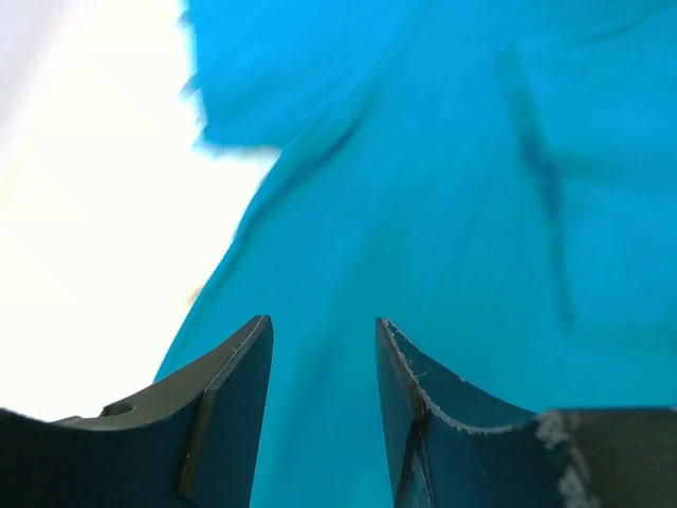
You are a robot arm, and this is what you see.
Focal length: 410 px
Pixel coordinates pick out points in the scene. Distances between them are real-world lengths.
[INFO] distance the spot at pixel (x=166, y=64) to the spot at pixel (x=480, y=20): 19.8 cm
[INFO] camera range to the spot at pixel (x=170, y=155): 25.5 cm
[INFO] the spot at pixel (x=350, y=56) to the spot at pixel (x=516, y=219) dist: 13.6 cm
